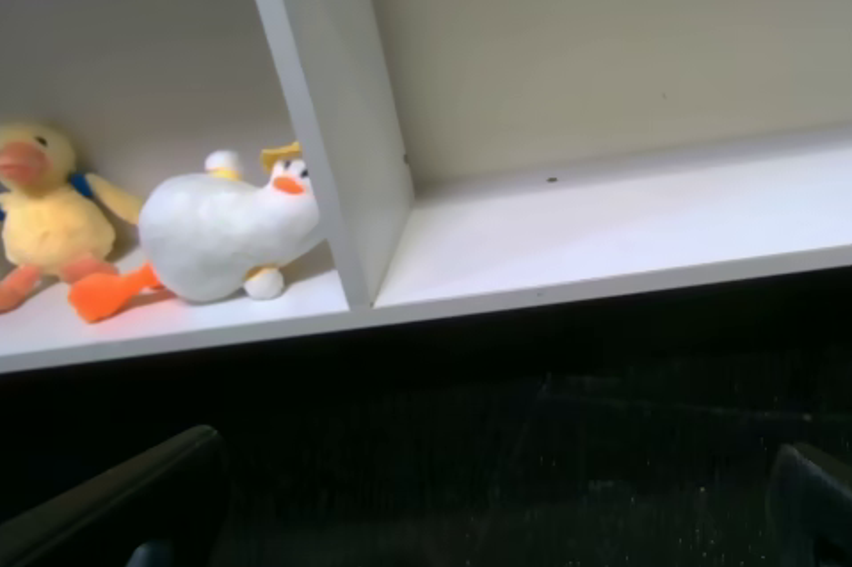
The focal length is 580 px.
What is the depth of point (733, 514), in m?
0.284
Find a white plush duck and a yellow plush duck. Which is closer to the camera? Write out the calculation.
White plush duck: at (226, 230), depth ≈ 32.7 cm
Yellow plush duck: at (48, 215), depth ≈ 39.8 cm
Comparison: 32.7 < 39.8
Closer: white plush duck
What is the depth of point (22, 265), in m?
0.400
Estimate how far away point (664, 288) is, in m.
0.316
